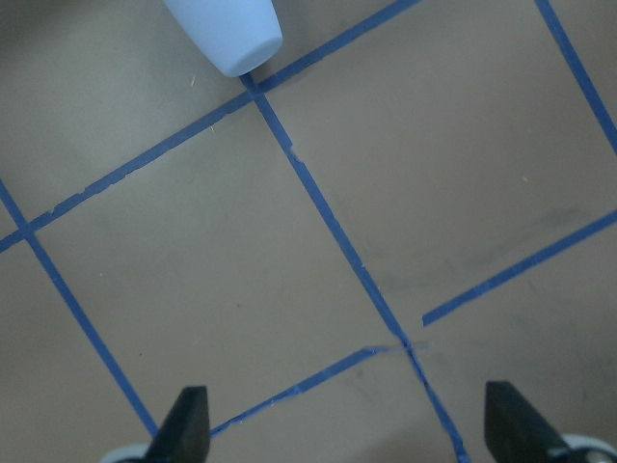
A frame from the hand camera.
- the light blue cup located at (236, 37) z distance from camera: 0.32 metres.
